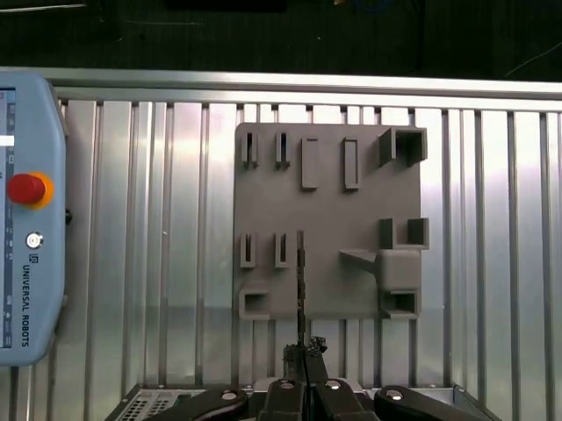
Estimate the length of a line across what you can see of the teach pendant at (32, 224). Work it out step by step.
Physical size ~ 29.0 cm
Edges: (32, 73), (32, 364)
Apparent size = 364 - 73 = 291 px
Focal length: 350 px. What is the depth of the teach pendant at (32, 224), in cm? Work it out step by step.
Depth = focal length * physical size / apparent size = 350 * 29.0 / 291 = 34.9 cm
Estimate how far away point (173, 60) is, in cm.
120.5
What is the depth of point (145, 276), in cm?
38.2
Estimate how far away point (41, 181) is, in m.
0.333
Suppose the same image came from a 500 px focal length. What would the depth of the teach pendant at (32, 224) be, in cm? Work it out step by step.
Depth = focal length * physical size / apparent size = 500 * 29.0 / 291 = 49.8 cm
